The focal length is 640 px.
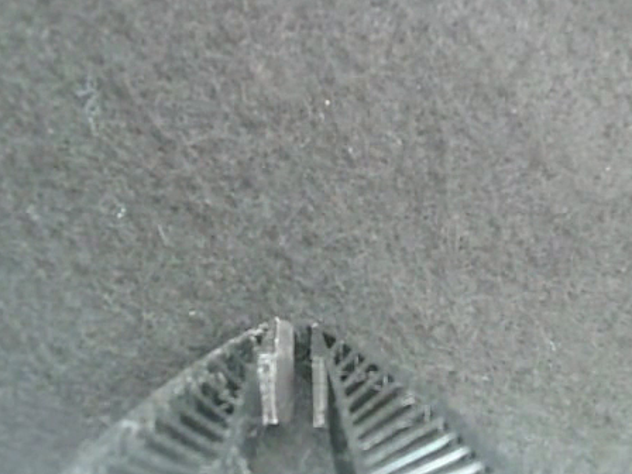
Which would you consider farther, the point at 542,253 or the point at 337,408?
the point at 542,253

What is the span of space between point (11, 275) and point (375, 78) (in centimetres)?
8.6

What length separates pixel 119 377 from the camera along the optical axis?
13.5cm

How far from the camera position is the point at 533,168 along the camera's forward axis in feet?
0.454

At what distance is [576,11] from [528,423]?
0.295ft

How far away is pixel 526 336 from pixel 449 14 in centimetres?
7.1

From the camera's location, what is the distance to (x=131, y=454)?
94 millimetres

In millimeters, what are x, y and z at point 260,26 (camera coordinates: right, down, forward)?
(-12, -44, 132)

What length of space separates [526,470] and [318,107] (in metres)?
0.092

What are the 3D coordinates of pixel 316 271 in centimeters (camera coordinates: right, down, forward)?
(0.0, 0.7, 13.7)

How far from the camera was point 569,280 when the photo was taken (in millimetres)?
141

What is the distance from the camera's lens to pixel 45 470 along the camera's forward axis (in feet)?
0.441

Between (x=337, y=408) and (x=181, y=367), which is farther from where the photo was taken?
(x=181, y=367)

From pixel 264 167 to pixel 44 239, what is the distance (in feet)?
0.157

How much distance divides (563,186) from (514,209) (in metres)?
0.012

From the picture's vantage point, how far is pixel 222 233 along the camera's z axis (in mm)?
136

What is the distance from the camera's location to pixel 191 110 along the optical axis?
133 mm

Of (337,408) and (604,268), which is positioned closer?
(337,408)

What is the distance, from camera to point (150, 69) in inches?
5.19

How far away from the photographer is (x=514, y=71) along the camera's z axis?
0.447 ft

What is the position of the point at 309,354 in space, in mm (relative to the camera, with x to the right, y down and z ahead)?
(-1, 25, 136)
